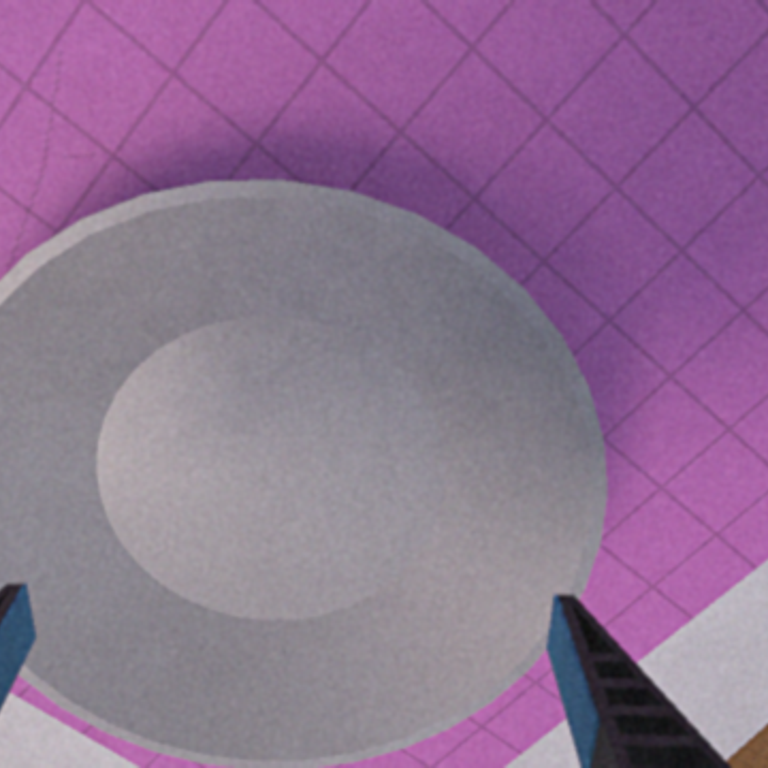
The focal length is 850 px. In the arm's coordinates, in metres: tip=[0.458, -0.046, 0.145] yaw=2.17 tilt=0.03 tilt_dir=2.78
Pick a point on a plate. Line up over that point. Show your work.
Plate: pixel (265, 472)
Going straight down, the gripper lands at: (299, 469)
Gap right in the picture ≈ -0.008 m
Gap up in the picture ≈ -0.001 m
Picture right, in the arm's axes = (cos(yaw), sin(yaw)) = (cos(2.17), sin(2.17)) = (-0.564, 0.826)
Picture up, in the arm's axes = (-sin(yaw), cos(yaw)) = (-0.826, -0.564)
Move = gap right * picture right + gap up * picture up = -0.008 * (-0.564, 0.826) + (-0.001) * (-0.826, -0.564) = (0.005, -0.006) m
New position = tip + move = (0.458, -0.046) + (0.005, -0.006) = (0.463, -0.052) m
Distance to move = sqrt(0.005^2 + (-0.006)^2) = 0.008 m
Lined up before moving (within 0.02 m)? 0.008 < 0.02, so yes
